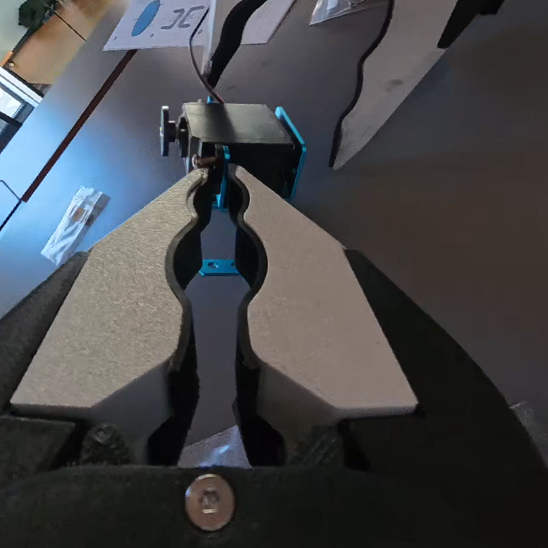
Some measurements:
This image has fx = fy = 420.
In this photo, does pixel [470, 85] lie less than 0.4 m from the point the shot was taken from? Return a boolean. True
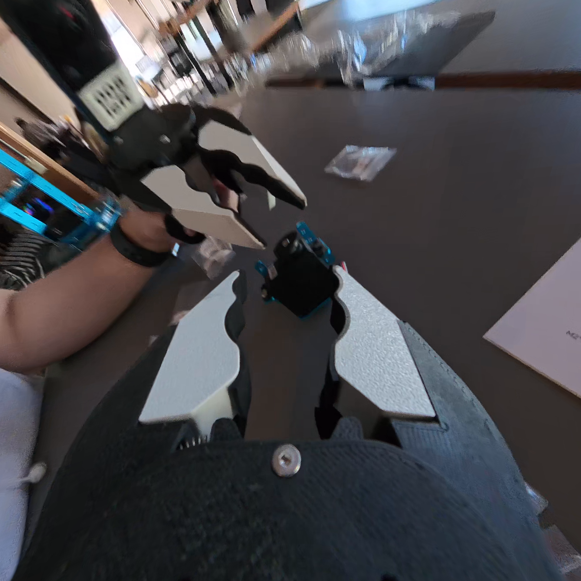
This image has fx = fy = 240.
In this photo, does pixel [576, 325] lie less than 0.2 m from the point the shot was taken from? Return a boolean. True
